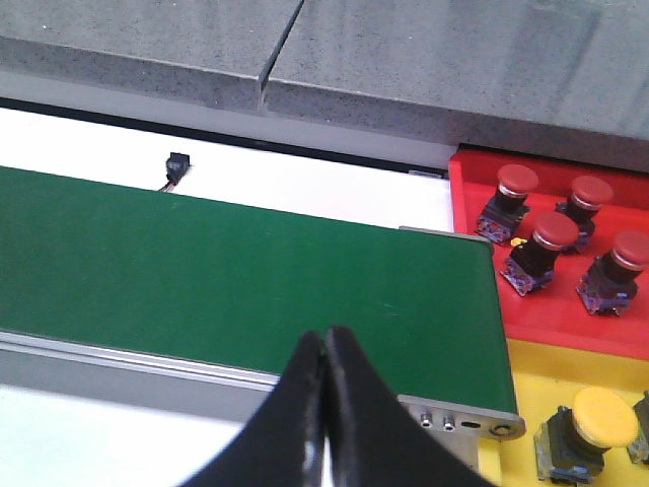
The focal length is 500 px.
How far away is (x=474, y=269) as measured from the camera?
1.282ft

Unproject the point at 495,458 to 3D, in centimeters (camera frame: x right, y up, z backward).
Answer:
(11.3, -14.7, -32.7)

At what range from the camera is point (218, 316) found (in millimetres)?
338

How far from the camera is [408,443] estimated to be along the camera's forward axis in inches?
2.72

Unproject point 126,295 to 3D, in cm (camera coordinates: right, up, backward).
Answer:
(-13.3, -4.4, -34.3)

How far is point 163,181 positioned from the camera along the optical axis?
0.54 m

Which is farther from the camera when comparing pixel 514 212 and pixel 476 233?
pixel 476 233

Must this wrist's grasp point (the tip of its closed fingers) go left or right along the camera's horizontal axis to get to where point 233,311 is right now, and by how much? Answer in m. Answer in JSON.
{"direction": "left", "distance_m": 0.063}

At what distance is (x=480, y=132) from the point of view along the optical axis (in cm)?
52.5

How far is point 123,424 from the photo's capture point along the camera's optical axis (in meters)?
0.35

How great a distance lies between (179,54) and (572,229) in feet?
1.41

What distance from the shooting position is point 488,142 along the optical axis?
532 millimetres

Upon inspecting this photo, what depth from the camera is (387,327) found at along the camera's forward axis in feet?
1.13

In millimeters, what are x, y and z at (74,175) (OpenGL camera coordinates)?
(-261, 60, -532)

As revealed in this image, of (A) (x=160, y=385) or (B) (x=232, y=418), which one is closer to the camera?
(A) (x=160, y=385)

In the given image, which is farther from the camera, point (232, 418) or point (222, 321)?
point (232, 418)

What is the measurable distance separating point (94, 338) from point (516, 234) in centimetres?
40.5

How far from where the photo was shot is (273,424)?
7.5cm

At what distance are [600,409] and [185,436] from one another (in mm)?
269

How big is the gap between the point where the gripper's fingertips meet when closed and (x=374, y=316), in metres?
0.24

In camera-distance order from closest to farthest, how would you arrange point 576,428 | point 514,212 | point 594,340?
point 576,428, point 594,340, point 514,212

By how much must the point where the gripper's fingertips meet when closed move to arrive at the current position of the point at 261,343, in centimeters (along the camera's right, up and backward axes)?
(-4.2, -4.1, -20.9)

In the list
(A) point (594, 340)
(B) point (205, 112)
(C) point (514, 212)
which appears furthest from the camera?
(B) point (205, 112)

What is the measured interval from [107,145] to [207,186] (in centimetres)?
13.4

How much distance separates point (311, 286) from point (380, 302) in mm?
51

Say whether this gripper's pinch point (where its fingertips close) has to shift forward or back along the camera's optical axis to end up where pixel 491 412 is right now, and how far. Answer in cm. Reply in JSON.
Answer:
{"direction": "forward", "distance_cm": 18.9}

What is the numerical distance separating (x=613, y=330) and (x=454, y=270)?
0.570 ft
